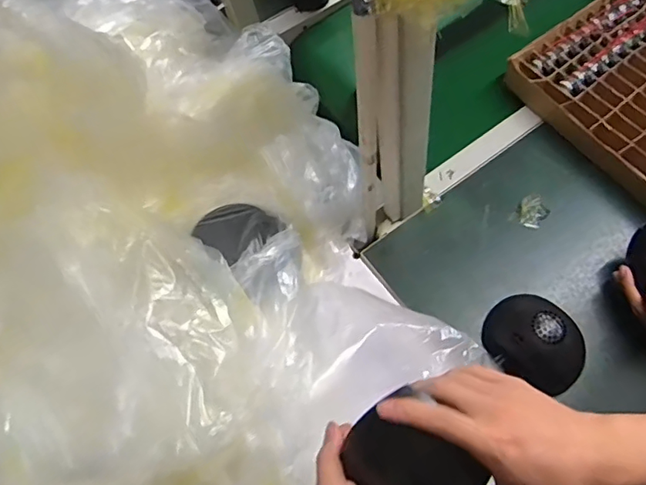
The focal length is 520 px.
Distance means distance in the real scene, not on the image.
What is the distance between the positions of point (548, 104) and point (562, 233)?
205mm

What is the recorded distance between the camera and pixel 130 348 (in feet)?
1.50

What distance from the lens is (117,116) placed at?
0.70 m

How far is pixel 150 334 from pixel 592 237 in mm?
601

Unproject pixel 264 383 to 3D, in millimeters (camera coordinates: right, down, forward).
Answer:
(-58, 144, 559)

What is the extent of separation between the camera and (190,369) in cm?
47.5

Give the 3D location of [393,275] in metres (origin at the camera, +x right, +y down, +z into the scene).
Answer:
(0.102, 0.046, 0.740)

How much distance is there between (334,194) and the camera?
75.0cm

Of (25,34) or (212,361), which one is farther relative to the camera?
(25,34)

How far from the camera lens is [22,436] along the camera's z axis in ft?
1.46

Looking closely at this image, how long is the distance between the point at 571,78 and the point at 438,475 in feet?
2.17

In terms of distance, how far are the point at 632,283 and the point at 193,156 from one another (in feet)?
1.99

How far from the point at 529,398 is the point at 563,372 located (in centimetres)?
29.2

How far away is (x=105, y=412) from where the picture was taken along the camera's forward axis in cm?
44.8

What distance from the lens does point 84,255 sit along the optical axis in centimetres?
50.2

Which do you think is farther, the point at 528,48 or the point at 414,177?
the point at 528,48

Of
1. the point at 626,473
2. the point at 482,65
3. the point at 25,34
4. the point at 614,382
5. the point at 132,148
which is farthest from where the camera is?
the point at 482,65

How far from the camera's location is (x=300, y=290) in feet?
2.01

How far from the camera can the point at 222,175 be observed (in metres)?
0.76

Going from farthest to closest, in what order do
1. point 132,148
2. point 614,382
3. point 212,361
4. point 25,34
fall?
point 132,148, point 614,382, point 25,34, point 212,361

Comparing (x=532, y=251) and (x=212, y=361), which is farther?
(x=532, y=251)

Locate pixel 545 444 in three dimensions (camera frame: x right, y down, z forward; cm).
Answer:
(15.1, 13.6, 34.5)

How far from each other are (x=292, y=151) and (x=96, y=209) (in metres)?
0.29
